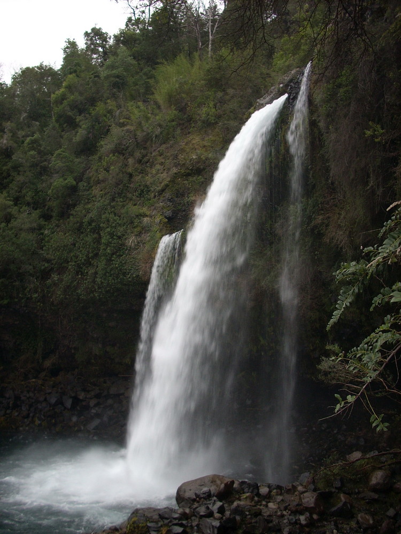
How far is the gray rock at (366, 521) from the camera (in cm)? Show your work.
Edge pixels: (357, 520), (374, 520)
True size ≈ 20.6 cm
Size in the image = 374 - 357 = 17 px
Focal length ≈ 430 px
Depth = focal length × true size / size in the image = 430 × 20.6 / 17 = 521.1 cm
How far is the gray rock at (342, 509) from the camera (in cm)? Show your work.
Edge pixels: (328, 512), (352, 512)
True size ≈ 30.2 cm
Size in the image = 352 - 328 = 24 px
Depth = focal length × true size / size in the image = 430 × 30.2 / 24 = 541.1 cm
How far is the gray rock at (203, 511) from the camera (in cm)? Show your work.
Edge pixels: (194, 511), (213, 511)
True size ≈ 25.6 cm
Size in the image = 213 - 194 = 19 px
Depth = focal length × true size / size in the image = 430 × 25.6 / 19 = 579.4 cm
